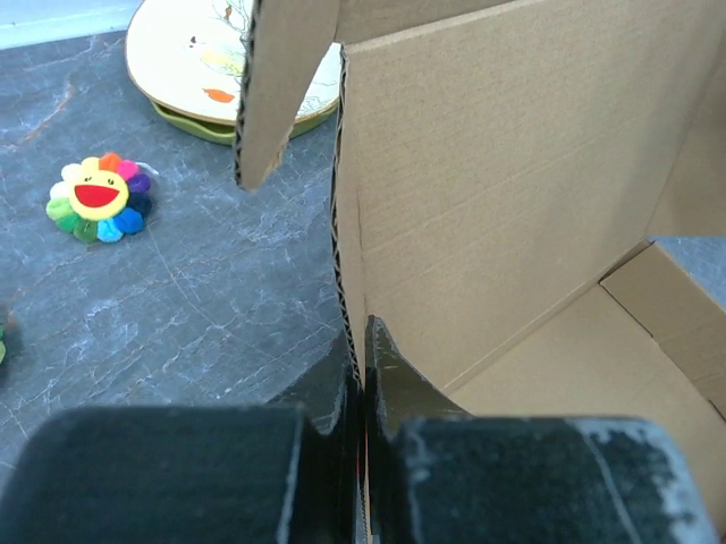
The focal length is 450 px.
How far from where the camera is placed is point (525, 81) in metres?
0.150

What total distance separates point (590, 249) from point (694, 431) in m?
0.175

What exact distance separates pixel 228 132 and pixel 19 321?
0.198 m

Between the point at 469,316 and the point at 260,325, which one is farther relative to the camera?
the point at 260,325

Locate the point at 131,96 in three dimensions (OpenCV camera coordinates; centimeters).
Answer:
(-21.0, -15.6, 38.9)

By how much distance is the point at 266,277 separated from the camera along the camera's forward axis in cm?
33.1

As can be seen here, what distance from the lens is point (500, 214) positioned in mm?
184

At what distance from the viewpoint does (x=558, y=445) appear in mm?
32

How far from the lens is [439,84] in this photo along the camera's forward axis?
0.419 feet

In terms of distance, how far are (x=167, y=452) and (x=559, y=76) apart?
0.174 m

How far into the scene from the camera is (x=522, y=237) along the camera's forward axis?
20.8 cm

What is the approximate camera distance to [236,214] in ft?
1.153

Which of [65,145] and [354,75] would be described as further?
[65,145]

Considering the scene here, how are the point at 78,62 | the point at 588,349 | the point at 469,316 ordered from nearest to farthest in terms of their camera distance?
the point at 469,316, the point at 588,349, the point at 78,62

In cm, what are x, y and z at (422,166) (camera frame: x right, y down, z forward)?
(1.7, -3.4, 14.1)

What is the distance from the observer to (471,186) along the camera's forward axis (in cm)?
16.2

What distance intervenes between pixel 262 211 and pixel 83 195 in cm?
12.8

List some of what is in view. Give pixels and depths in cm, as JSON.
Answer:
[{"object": "paper box", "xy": [511, 169], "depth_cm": 17.1}]
